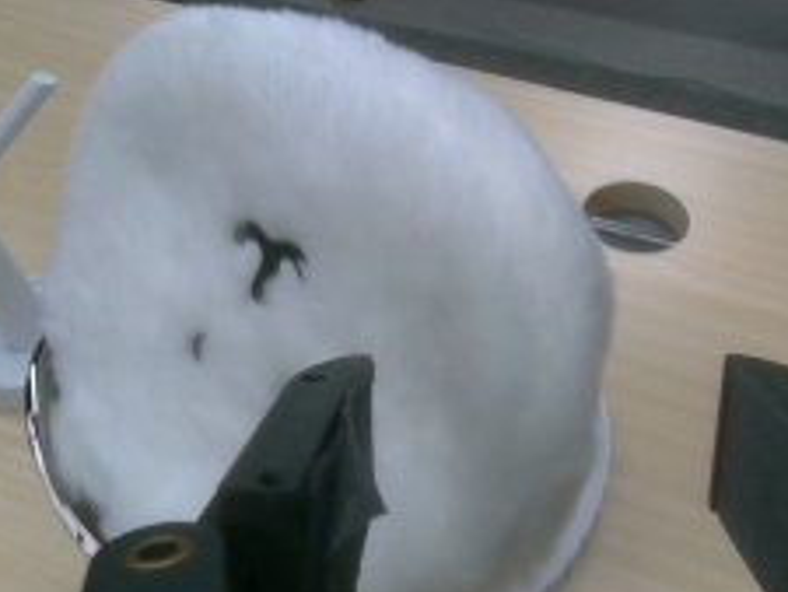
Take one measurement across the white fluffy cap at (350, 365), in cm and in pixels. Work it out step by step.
Real size ≈ 18.5 cm
Opposite edges: (78, 128), (572, 558)
Size in the image = √((572 − 78)² + (558 − 128)²) = 655 px
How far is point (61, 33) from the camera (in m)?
0.448
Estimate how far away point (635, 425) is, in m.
0.285
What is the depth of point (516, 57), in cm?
157.2
